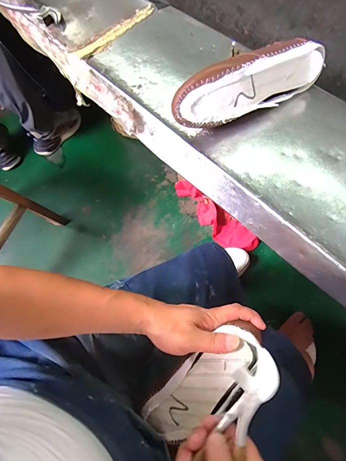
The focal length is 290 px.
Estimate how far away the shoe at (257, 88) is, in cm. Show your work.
Opposite edges: (171, 109), (325, 56)
Real size across the view ~ 23.5 cm
Size in the image = sqrt((325 - 171)**2 + (109 - 56)**2) = 163 px
Distance = focal length * real size / size in the image = 290 * 23.5 / 163 = 41.8 cm
